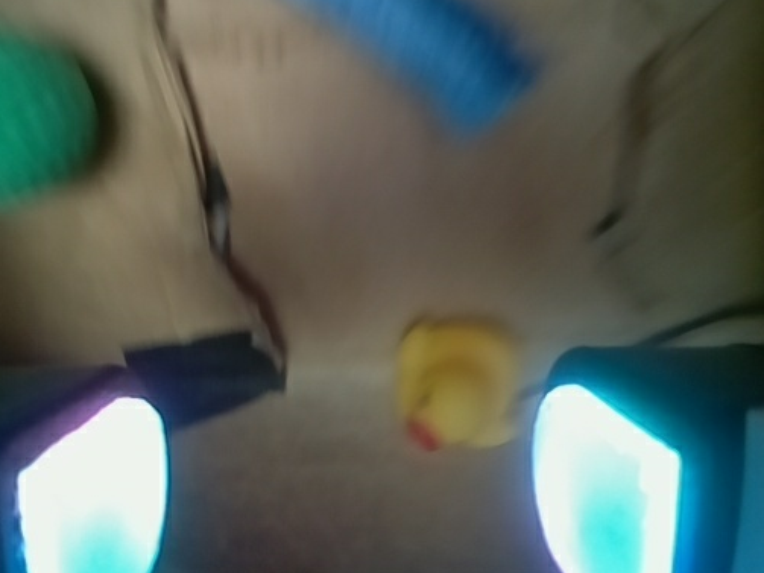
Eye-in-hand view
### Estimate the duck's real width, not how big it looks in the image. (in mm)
About 36mm

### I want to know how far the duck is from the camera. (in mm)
About 149mm

